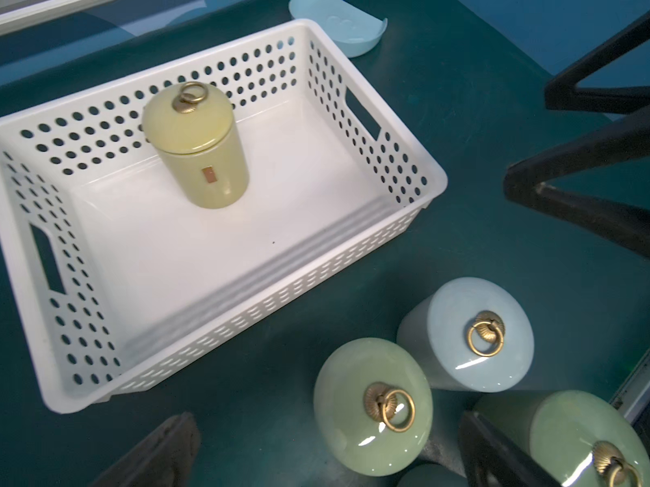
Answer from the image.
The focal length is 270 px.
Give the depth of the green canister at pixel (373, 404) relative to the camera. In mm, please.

approximately 162mm

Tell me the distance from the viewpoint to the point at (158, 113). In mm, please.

approximately 240mm

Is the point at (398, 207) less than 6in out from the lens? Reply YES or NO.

NO

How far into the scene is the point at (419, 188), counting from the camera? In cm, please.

approximately 28.0cm

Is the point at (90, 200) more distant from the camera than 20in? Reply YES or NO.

NO

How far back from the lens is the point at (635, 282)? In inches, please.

approximately 12.2in

